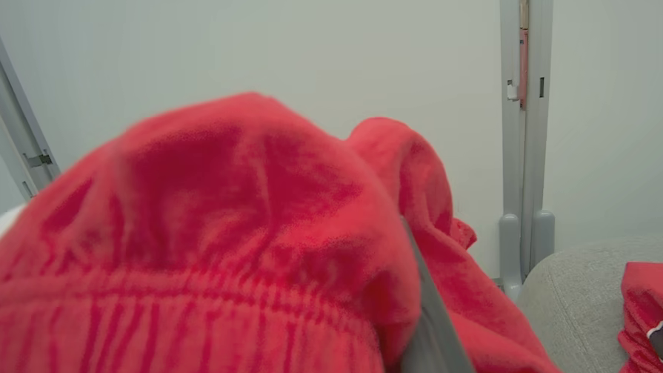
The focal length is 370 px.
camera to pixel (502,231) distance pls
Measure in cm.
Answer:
70.8 centimetres
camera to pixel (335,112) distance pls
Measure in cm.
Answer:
69.4 centimetres
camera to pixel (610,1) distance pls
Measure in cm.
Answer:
54.0 centimetres
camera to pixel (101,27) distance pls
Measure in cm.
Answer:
71.0 centimetres
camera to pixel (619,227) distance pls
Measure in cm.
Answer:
66.5 centimetres
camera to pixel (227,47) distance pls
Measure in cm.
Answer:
68.5 centimetres
